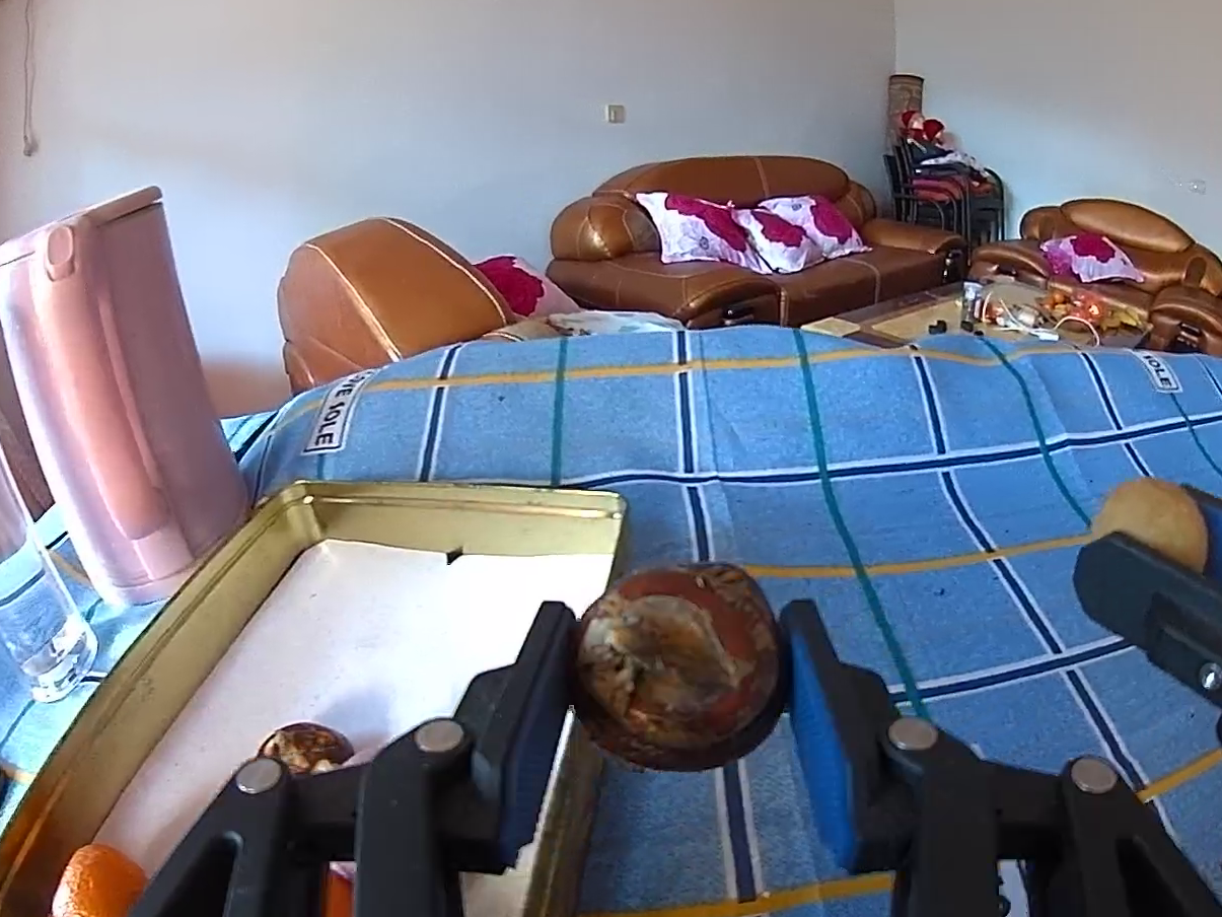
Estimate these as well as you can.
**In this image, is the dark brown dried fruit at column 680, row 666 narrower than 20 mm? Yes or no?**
No.

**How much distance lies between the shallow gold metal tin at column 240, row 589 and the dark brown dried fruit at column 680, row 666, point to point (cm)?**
Approximately 26.5 cm.

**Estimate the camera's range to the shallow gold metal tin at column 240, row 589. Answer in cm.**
24.8 cm or so.

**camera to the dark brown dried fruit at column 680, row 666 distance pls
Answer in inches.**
Its depth is about 3.9 in.

